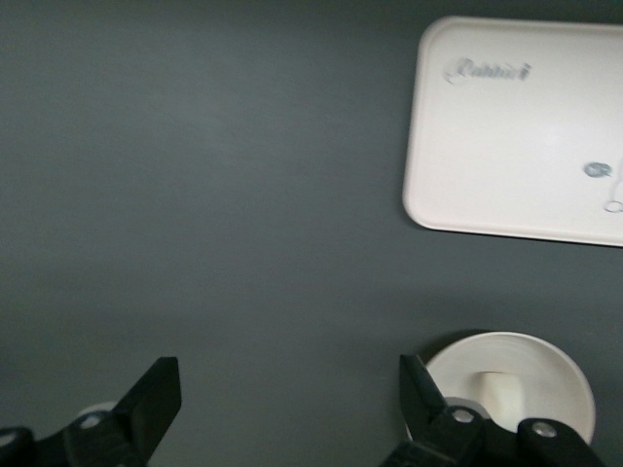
range to pixel (13, 258) (cm) = 47.1
range to pixel (376, 448) (cm) = 45.8
range to pixel (287, 236) (cm) = 43.9
